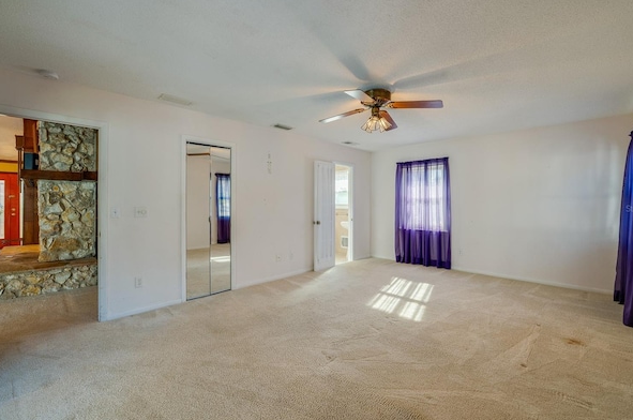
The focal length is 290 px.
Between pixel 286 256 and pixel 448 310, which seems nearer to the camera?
pixel 448 310

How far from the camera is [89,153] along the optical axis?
4807 mm

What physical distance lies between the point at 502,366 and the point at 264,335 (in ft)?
6.66

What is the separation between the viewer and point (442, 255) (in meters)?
5.51

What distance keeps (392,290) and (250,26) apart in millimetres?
3616

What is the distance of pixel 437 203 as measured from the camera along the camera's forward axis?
556 cm

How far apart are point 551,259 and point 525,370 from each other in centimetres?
308

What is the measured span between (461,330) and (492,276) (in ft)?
8.41

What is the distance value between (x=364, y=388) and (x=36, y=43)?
3.52 meters

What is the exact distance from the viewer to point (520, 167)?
15.5 feet

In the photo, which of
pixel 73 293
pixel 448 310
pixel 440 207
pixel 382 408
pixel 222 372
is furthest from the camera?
pixel 440 207

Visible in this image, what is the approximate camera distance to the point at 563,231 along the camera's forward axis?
14.2 feet

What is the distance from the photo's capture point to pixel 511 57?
7.75 ft

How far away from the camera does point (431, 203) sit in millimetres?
5648

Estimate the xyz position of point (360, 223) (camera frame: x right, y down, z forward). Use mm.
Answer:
(991, 297, 6505)

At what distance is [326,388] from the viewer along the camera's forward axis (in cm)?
201

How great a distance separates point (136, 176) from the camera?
3.43 metres

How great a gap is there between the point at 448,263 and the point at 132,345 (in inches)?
196

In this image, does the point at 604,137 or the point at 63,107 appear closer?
the point at 63,107

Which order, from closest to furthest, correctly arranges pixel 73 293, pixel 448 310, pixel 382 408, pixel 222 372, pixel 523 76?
1. pixel 382 408
2. pixel 222 372
3. pixel 523 76
4. pixel 448 310
5. pixel 73 293

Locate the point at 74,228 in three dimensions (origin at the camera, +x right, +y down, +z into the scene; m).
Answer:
(-3.91, 0.30, 4.79)

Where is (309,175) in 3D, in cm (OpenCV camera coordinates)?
(-13, -64, 534)

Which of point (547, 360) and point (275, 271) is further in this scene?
point (275, 271)
